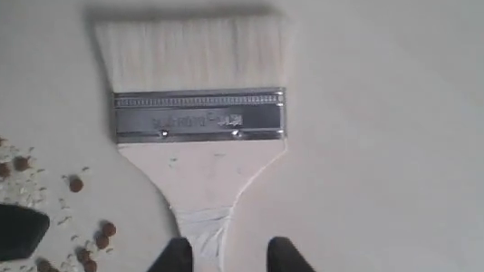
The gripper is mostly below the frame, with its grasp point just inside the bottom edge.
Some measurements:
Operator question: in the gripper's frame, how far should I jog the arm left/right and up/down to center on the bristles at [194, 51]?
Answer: 1.7 centimeters to the left and 3.4 centimeters up
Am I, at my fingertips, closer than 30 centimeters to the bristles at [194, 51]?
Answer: Yes
